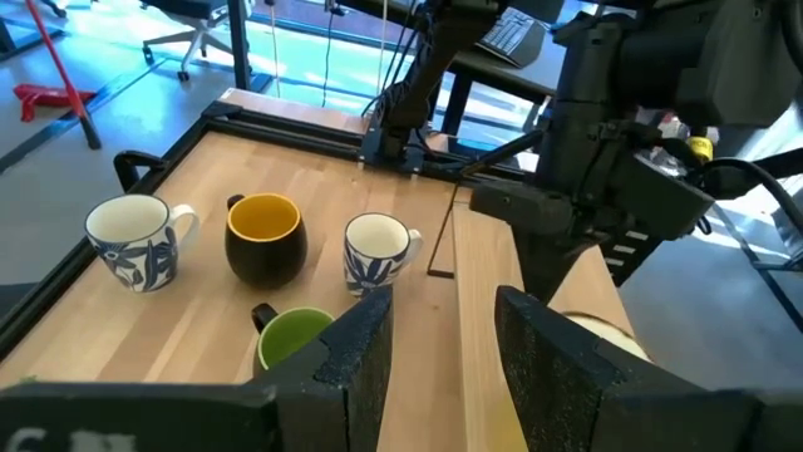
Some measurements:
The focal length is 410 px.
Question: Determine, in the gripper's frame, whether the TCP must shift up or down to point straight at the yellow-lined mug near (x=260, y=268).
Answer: Down.

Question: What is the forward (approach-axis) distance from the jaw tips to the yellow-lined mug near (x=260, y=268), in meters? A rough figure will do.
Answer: 0.37 m.

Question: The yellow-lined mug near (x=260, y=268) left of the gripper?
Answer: Yes.

